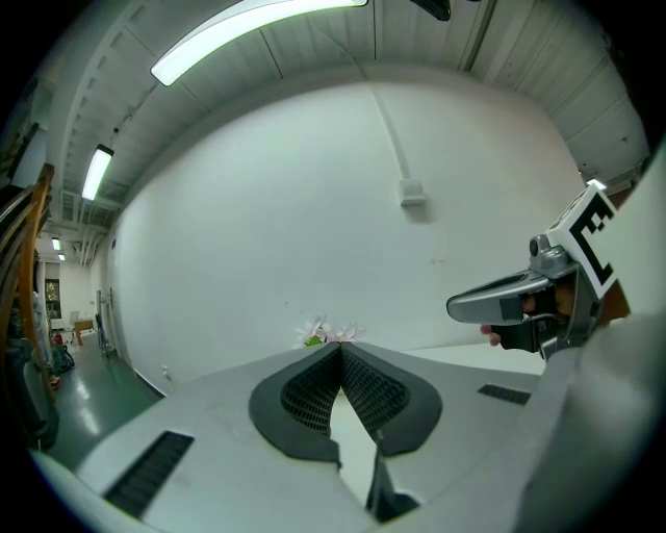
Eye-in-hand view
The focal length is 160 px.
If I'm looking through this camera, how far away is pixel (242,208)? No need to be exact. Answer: 63 centimeters
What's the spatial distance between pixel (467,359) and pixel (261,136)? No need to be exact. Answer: 131 centimeters
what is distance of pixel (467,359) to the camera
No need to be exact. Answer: 36 centimeters
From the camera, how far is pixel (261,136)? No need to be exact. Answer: 66 centimeters
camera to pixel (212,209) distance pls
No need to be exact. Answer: 67 centimeters
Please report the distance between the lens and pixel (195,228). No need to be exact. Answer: 68 centimeters
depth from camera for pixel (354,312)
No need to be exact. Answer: 53 centimeters
